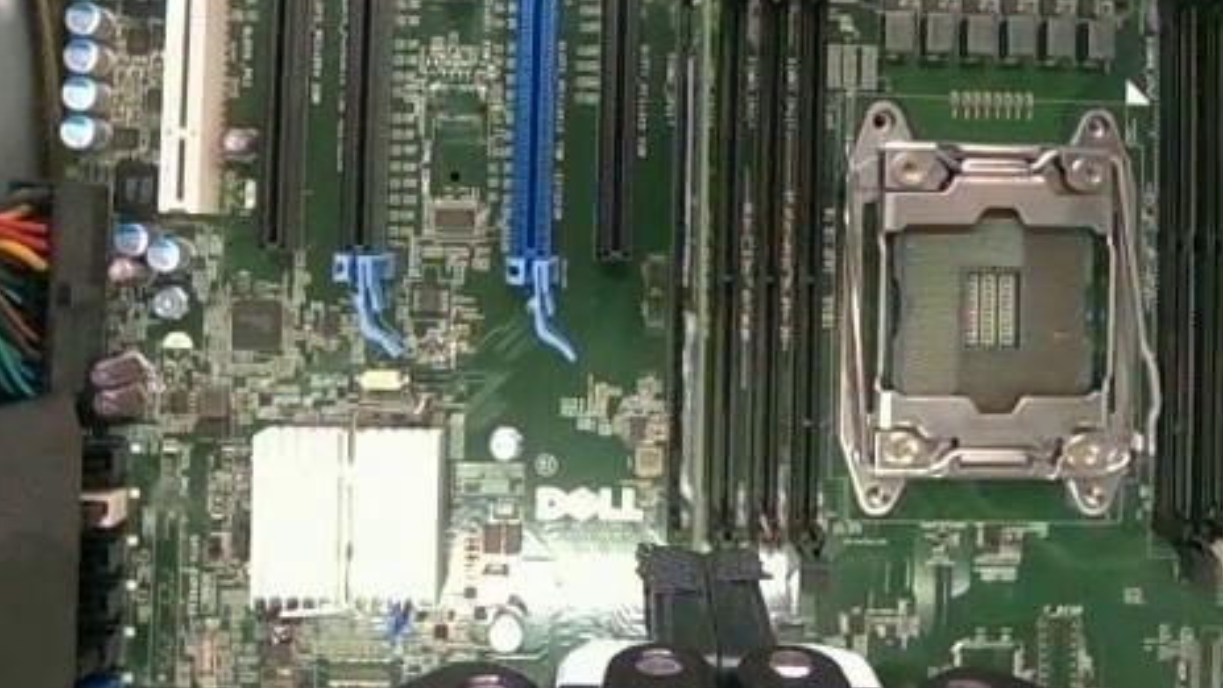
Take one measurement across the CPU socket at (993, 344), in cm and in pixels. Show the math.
Real size ≈ 8.3 cm
Edges: (993, 146), (993, 478)
Size in pixels = 478 - 146 = 332 px
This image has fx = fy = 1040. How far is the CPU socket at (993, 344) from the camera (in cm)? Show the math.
Depth = focal length × real size / size in pixels = 1040 × 8.3 / 332 = 26.0 cm
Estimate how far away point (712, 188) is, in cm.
26.2
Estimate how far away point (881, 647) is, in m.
0.262
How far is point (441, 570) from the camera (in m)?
0.251
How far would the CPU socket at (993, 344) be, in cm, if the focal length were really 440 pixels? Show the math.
Depth = focal length × real size / size in pixels = 440 × 8.3 / 332 = 11.0 cm
